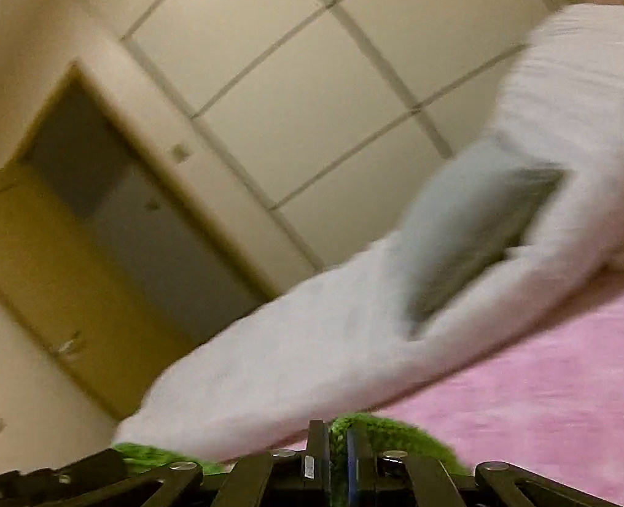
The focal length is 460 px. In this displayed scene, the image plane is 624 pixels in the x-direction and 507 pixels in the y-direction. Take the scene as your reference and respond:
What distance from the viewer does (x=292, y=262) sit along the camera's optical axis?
2.50 m

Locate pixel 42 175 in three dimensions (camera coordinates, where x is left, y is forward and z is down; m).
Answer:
(1.882, 2.784, -0.609)

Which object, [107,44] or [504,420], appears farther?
[107,44]

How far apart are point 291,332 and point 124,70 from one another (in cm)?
179.3

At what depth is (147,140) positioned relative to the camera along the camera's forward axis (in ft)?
7.55

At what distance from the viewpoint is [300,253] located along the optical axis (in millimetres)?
2475

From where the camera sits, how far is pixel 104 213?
3669 mm

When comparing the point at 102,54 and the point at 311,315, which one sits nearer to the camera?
the point at 311,315

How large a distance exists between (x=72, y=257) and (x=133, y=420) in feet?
4.73

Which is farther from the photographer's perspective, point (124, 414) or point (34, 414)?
point (124, 414)

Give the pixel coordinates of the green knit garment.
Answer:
[338,442]

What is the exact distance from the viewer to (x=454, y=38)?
1.91 meters

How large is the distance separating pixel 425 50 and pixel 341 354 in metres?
1.62

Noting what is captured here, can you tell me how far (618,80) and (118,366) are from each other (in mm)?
2505

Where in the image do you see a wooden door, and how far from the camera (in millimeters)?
(48,265), 2288 millimeters

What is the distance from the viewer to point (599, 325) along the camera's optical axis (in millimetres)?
619

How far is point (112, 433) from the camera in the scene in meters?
2.21

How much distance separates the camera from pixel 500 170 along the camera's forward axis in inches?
29.87

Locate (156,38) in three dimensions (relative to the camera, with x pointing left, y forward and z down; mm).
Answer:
(792, 2063, -1115)
